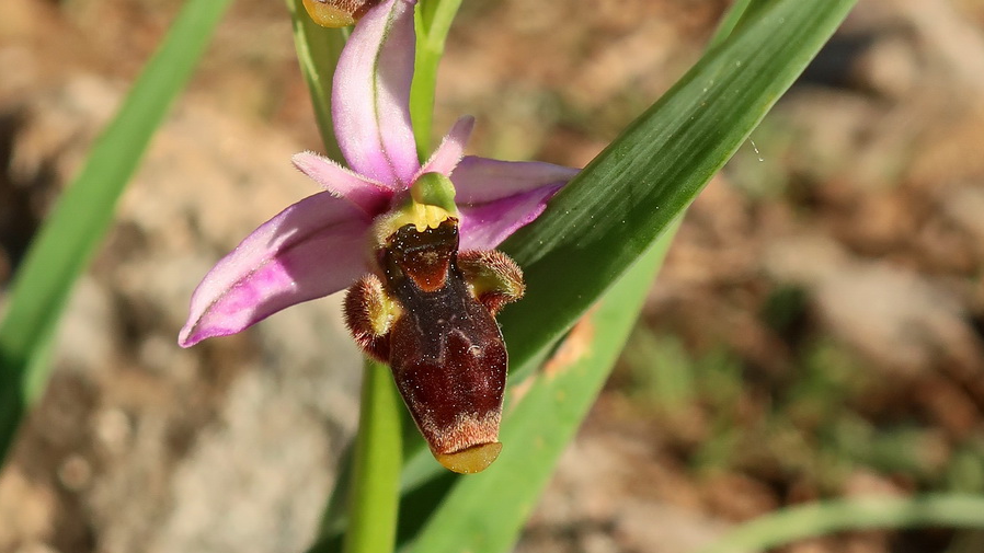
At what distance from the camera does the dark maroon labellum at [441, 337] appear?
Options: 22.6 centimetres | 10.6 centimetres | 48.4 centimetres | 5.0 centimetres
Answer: 10.6 centimetres
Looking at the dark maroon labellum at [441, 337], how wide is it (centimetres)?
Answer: 0.9 centimetres
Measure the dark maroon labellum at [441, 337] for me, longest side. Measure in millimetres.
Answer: 14 millimetres
